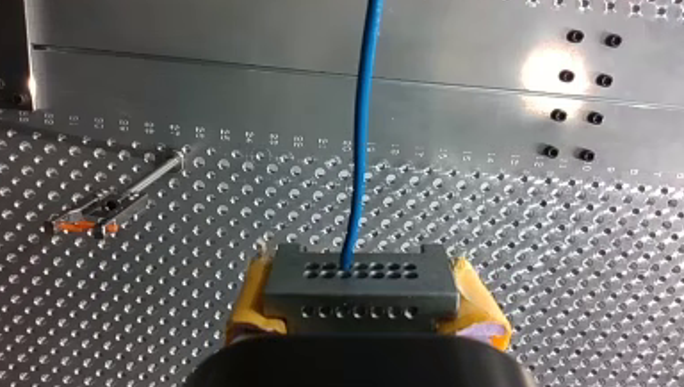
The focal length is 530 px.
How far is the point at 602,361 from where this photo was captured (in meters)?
0.50

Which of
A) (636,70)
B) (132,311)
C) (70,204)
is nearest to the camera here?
(636,70)

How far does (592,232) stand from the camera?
460mm

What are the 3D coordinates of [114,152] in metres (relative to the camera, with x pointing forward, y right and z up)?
(0.444, -0.185, 0.033)

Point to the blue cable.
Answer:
[362, 132]

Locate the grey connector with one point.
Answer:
[358, 284]

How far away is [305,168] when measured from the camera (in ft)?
1.46

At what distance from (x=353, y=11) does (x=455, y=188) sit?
0.16 meters

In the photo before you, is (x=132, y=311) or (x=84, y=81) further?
(x=132, y=311)

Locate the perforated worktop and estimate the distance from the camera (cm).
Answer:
[597, 266], 46.9 cm

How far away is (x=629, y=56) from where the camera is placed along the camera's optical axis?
41.7cm

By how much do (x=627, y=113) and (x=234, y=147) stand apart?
320 mm

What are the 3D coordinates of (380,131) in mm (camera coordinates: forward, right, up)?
(437, 31, 51)

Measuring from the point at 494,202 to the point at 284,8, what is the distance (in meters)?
0.23

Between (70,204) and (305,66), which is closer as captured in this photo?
(305,66)

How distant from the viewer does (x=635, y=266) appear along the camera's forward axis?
47.1 centimetres

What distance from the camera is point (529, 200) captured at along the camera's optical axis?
0.45 m

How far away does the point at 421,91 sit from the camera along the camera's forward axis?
42.7 centimetres

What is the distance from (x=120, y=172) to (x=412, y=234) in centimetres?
25.0

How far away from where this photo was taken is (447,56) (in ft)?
1.37

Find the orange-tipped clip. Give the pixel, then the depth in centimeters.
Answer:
(114,204), 32.3 centimeters
